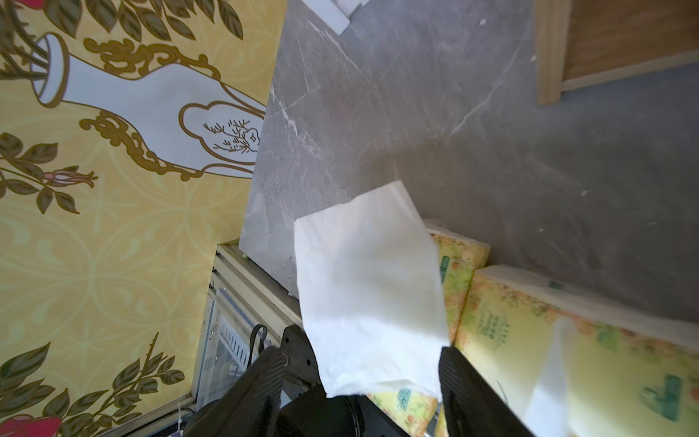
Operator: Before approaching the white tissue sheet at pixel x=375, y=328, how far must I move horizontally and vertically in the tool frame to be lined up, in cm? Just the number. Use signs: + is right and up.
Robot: (1.0, -2.7)
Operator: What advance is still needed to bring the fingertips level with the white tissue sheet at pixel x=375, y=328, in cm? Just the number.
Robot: 3.7
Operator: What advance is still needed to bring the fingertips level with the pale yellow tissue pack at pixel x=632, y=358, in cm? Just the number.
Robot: 0.6
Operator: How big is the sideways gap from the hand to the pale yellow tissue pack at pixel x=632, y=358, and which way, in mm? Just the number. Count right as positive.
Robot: 115
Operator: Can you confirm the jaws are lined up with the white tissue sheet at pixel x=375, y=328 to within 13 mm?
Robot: no
